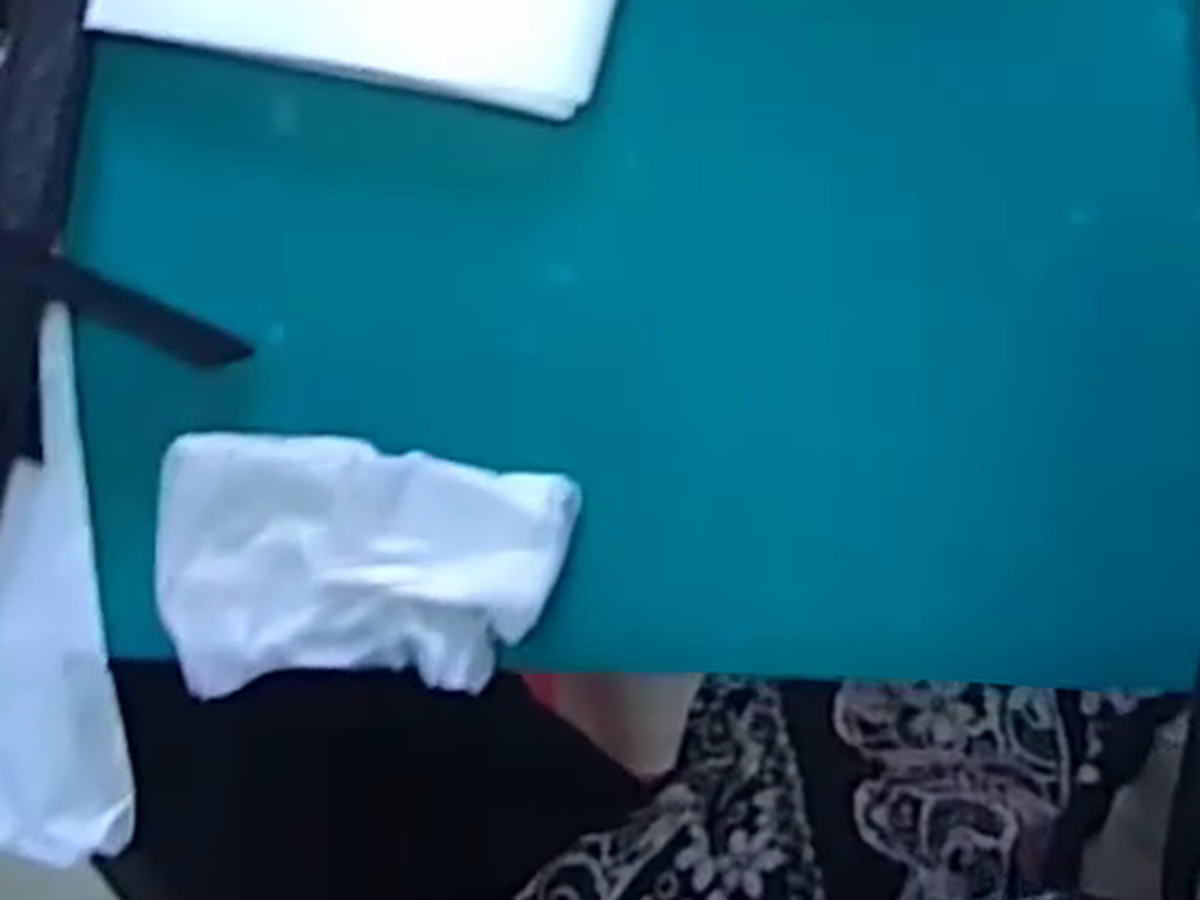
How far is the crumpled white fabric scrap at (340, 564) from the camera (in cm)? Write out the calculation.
Edges: (155, 553), (568, 553)
Real size ≈ 10.1 cm
Apparent size = 568 − 155 = 413 px
Focal length ≈ 1620 px
Depth = focal length × real size / apparent size = 1620 × 10.1 / 413 = 39.6 cm
